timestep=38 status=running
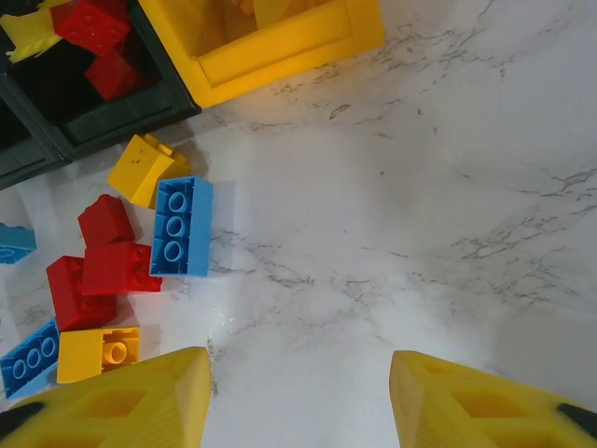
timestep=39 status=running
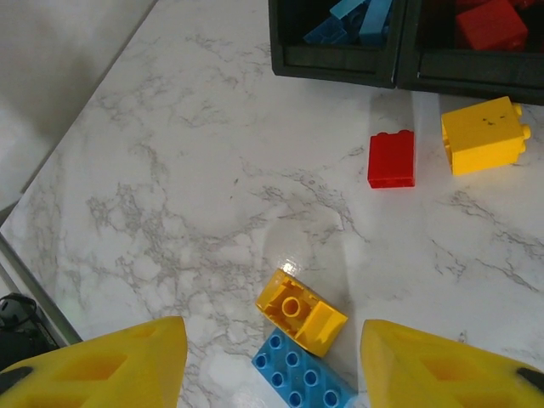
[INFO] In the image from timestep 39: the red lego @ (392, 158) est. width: 3.2 centimeters
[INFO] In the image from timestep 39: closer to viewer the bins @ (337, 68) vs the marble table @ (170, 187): the bins
